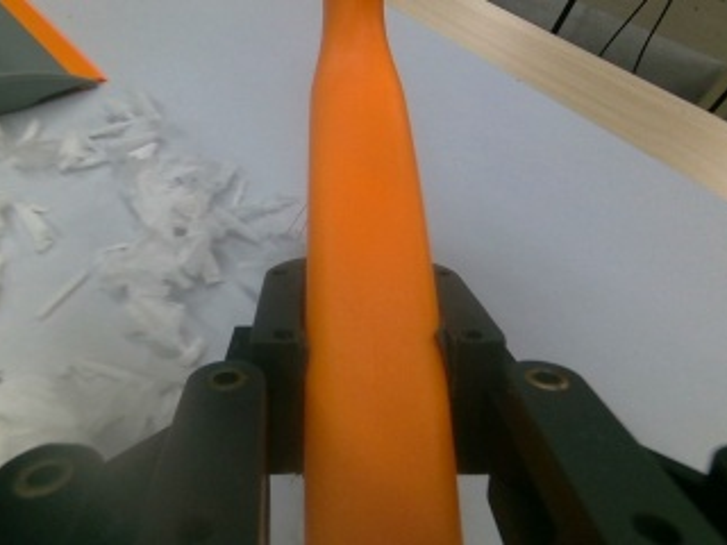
[request] Could you estimate how far the surface at (634, 87) is from the camera?
1) 0.245 metres
2) 0.343 metres
[reply] 2) 0.343 metres
[request] How far is the surface at (634, 87) from the surface at (137, 78)?
1) 0.185 metres
2) 0.313 metres
[reply] 2) 0.313 metres
[request] camera to the surface at (491, 175) distance pls
1) 0.246 metres
2) 0.082 metres
3) 0.047 metres
4) 0.142 metres
[reply] 1) 0.246 metres
[request] Can you tell if the surface at (671, 53) is closer to the camera than the surface at (585, 46)?
1) Yes
2) No
[reply] 1) Yes
[request] Would you say the surface at (723, 314) lies more than 0.4 metres from where the camera is?
1) No
2) Yes
[reply] 1) No
[request] The surface at (137, 78) or the surface at (634, 425), which one's closer?
1) the surface at (137, 78)
2) the surface at (634, 425)
[reply] 2) the surface at (634, 425)
[request] What's the 3D distance the surface at (585, 46) to the surface at (634, 425)?
1) 1.600 metres
2) 2.604 metres
[reply] 1) 1.600 metres
